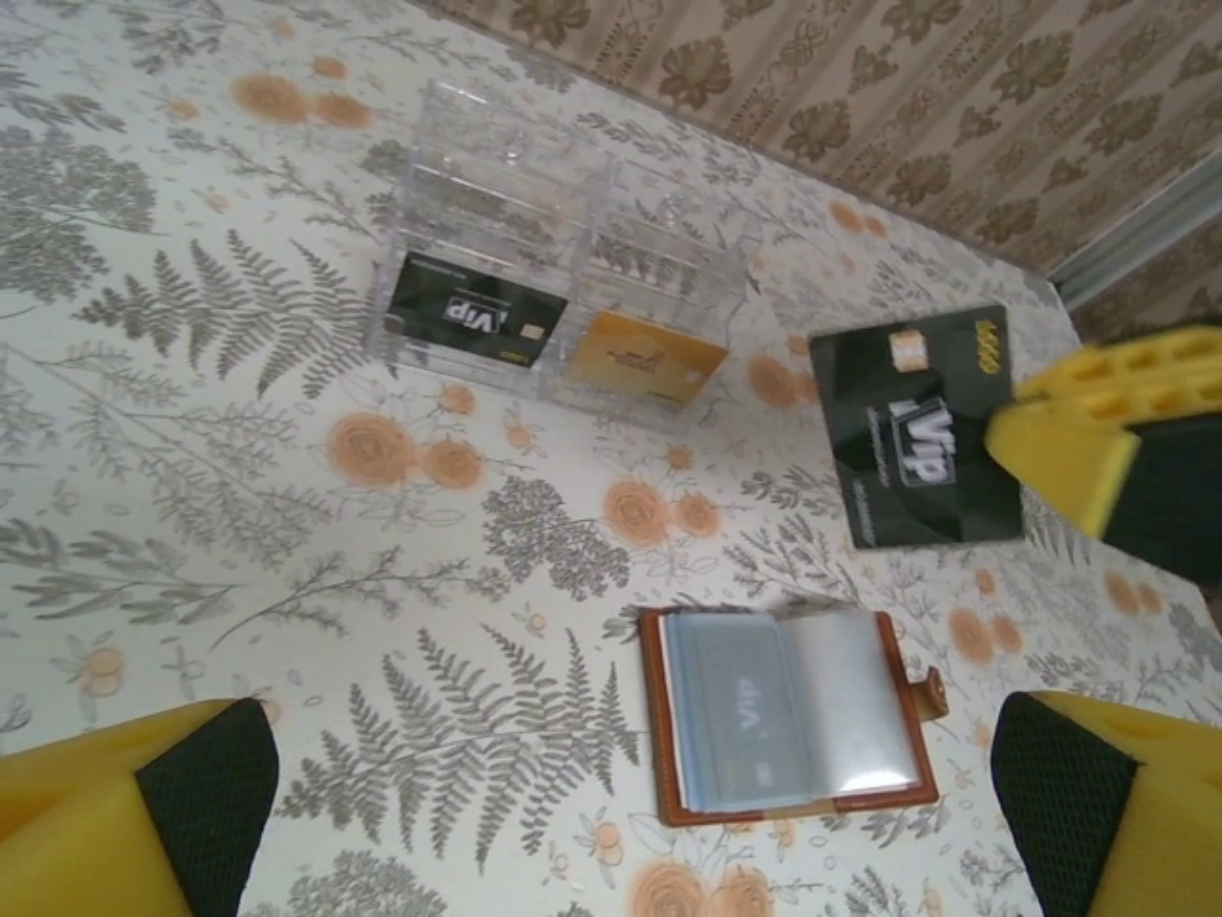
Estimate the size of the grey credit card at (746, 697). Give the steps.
Physical span: about 9.3 cm
Edges: (735, 616), (761, 805)
Span in the image = sqrt((761 - 735)^2 + (805 - 616)^2) = 191 px
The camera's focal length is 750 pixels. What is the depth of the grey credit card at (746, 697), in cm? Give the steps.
Depth = focal length * physical span / span in the image = 750 * 9.3 / 191 = 36.5 cm
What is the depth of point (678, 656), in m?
0.37
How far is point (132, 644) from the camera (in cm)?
27.8
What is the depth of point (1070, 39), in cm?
65.4
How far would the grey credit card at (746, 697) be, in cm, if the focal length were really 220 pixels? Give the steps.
Depth = focal length * physical span / span in the image = 220 * 9.3 / 191 = 10.7 cm
